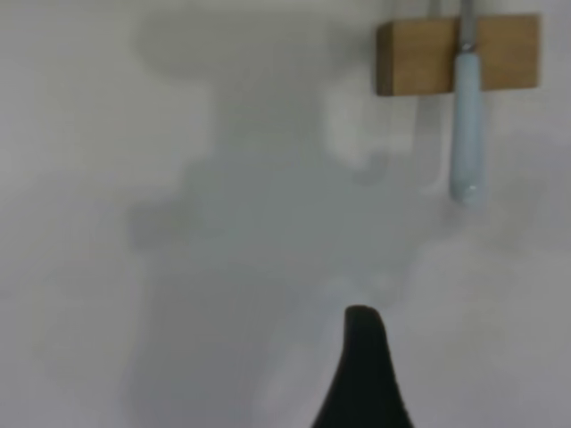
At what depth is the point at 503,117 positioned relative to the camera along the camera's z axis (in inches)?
11.42

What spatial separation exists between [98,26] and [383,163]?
15.6 centimetres

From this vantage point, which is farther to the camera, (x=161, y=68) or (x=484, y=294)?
(x=484, y=294)

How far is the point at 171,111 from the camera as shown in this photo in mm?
277

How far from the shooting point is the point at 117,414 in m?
0.308

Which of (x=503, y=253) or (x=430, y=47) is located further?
(x=503, y=253)

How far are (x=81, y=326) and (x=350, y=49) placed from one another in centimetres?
20.3

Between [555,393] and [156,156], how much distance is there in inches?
10.40

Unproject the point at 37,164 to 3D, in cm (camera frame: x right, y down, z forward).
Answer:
(-12.9, -2.8, 28.0)

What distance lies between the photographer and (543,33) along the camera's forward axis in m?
0.280

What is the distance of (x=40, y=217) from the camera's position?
28.5 cm

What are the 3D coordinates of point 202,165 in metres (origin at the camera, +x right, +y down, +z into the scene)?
(-0.047, -0.029, 0.285)

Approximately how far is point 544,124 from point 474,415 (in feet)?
0.557

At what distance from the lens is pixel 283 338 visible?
0.305m

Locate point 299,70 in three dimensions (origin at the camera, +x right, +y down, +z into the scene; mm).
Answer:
(4, -75, 275)

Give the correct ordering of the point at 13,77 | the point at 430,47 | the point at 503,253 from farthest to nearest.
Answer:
the point at 503,253 > the point at 13,77 > the point at 430,47

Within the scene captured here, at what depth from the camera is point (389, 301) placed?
30.5cm

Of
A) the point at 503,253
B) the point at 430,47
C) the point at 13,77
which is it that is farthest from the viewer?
the point at 503,253

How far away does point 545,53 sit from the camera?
28.5 cm

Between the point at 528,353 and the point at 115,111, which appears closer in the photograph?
the point at 115,111

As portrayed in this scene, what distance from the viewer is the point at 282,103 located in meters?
0.281

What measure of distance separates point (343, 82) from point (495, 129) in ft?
0.279

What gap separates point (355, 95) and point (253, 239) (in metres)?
0.092
